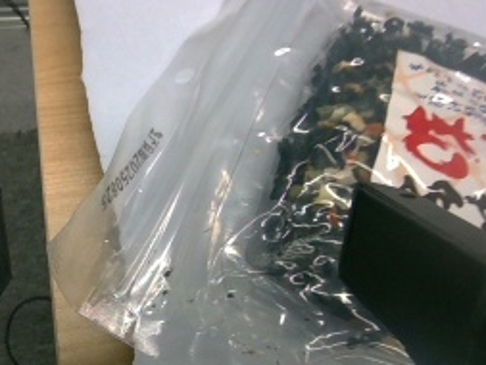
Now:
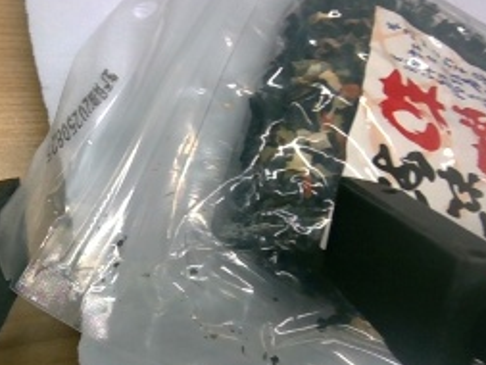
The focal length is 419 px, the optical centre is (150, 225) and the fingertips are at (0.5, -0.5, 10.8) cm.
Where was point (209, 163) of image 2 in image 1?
[242, 201]
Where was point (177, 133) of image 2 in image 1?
[213, 179]
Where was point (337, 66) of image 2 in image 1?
[359, 108]
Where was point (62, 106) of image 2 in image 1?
[115, 162]
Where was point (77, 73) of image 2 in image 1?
[129, 134]
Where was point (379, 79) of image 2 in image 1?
[402, 117]
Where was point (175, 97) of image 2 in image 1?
[211, 147]
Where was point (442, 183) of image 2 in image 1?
[472, 208]
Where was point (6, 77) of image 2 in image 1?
[74, 148]
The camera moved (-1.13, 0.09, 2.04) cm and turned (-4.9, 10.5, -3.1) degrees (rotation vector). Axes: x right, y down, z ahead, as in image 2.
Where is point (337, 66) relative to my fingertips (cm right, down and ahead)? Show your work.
In image 1: (359, 108)
Lens distortion: small
Without the rotation = (359, 108) rotated by (4.9, -10.5, 3.1) degrees = (281, 87)
Parallax in x = 281 − 337 = -56 px
Pixels from centre = 281 − 150 = 131 px
Depth = (focal length × move right − pixels from centre × move ahead) ÷ parallax = (419 × (-1.13) − 131 × 2.04) ÷ (-56) = (-473.47 − 267.24) ÷ (-56) = -740.71 ÷ (-56) = 13.2 cm
Right of the camera = (x − centre x) × depth ÷ focal length = (337 − 150) × 13.2 ÷ 419 = 5.9 cm
Down from the camera = (y − centre y) × depth ÷ focal length = (66 − 225) × 13.2 ÷ 419 = -5.0 cm
From the fingertips = (right, down, depth) − fingertips = (5.9, -5.0, 13.2) − (0.5, -0.5, 10.8) = (5.4, -4.5, 2.4) cm
Would the fingertips close on that exact spot? no
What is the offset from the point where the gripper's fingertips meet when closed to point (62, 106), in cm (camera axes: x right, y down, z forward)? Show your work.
In image 1: (115, 162)
Lens distortion: small
Without the rotation = (115, 162) rotated by (4.9, -10.5, 3.1) degrees = (39, 118)
Parallax in x = 39 − 62 = -23 px
Pixels from centre = 39 − 150 = -111 px
Depth = (focal length × move right − pixels from centre × move ahead) ÷ parallax = (419 × (-1.13) − (-111) × 2.04) ÷ (-23) = (-473.47 − (-226.44)) ÷ (-23) = -247.03 ÷ (-23) = 10.7 cm
Right of the camera = (x − centre x) × depth ÷ focal length = (62 − 150) × 10.7 ÷ 419 = -2.2 cm
Down from the camera = (y − centre y) × depth ÷ focal length = (106 − 225) × 10.7 ÷ 419 = -3.0 cm
From the fingertips = (right, down, depth) − fingertips = (-2.2, -3.0, 10.7) − (0.5, -0.5, 10.8) = (-2.7, -2.5, -0.1) cm
Would the fingertips close on that exact spot? no
